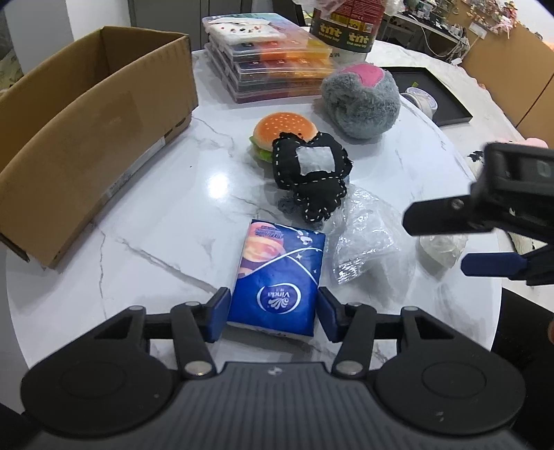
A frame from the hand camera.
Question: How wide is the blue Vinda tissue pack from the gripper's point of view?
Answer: 4.7 cm or so.

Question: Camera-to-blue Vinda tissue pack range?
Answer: About 14.4 cm from the camera.

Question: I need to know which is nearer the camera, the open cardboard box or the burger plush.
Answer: The open cardboard box, I think.

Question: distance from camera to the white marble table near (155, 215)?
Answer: The white marble table sits about 18.7 cm away.

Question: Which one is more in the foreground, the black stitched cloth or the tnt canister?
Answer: The black stitched cloth sits closer.

